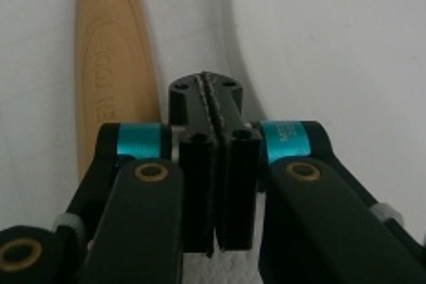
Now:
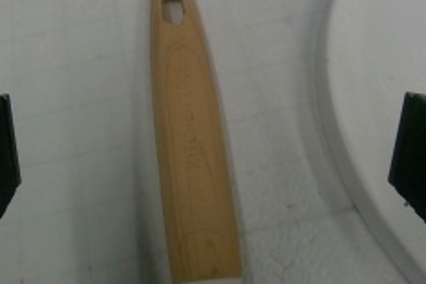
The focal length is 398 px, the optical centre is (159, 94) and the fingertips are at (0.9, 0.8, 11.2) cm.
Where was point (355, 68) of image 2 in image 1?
[268, 30]
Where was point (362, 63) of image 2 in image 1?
[275, 22]
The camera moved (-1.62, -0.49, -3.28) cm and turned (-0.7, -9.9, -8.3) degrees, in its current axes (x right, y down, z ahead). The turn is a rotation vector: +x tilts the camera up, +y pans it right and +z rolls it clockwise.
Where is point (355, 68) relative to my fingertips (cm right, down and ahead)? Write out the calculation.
Match in image 1: (268, 30)
Lens distortion: small
Without the rotation = (268, 30) rotated by (0.7, 9.9, 8.3) degrees = (356, 43)
Shift in y = 43 - 68 = -25 px
Pixels from centre = 43 - 94 = -51 px
Depth = (focal length * move down - pixels from centre * move ahead) / shift = (398 * (-0.49) - (-51) * (-3.28)) / (-25) = (-195.02 - 167.28) / (-25) = -362.3 / (-25) = 14.5 cm
Right of the camera = (x - centre x) * depth / focal length = (355 - 159) * 14.5 / 398 = 7.1 cm
Down from the camera = (y - centre y) * depth / focal length = (68 - 94) * 14.5 / 398 = -0.9 cm
From the fingertips = (right, down, depth) - fingertips = (7.1, -0.9, 14.5) - (0.9, 0.8, 11.2) = (6.2, -1.7, 3.3) cm
Between the fingers? no
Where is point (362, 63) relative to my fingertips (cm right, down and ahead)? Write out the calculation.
Match in image 1: (275, 22)
Lens distortion: small
Without the rotation = (275, 22) rotated by (0.7, 9.9, 8.3) degrees = (365, 36)
Shift in y = 36 - 63 = -27 px
Pixels from centre = 36 - 94 = -58 px
Depth = (focal length * move down - pixels from centre * move ahead) / shift = (398 * (-0.49) - (-58) * (-3.28)) / (-27) = (-195.02 - 190.24) / (-27) = -385.26 / (-27) = 14.3 cm
Right of the camera = (x - centre x) * depth / focal length = (362 - 159) * 14.3 / 398 = 7.3 cm
Down from the camera = (y - centre y) * depth / focal length = (63 - 94) * 14.3 / 398 = -1.1 cm
From the fingertips = (right, down, depth) - fingertips = (7.3, -1.1, 14.3) - (0.9, 0.8, 11.2) = (6.4, -1.9, 3.1) cm
Between the fingers? no
